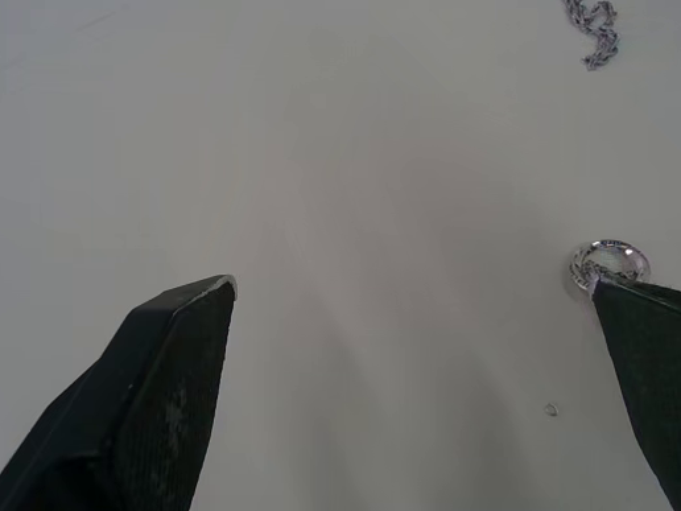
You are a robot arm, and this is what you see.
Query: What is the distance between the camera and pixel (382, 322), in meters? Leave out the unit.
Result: 0.154
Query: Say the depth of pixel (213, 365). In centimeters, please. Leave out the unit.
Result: 8.9
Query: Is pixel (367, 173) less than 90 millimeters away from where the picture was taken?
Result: No.
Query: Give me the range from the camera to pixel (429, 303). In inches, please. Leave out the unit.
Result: 6.0
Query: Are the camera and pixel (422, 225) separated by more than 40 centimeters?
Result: No.
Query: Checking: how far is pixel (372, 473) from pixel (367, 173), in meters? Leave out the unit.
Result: 0.093
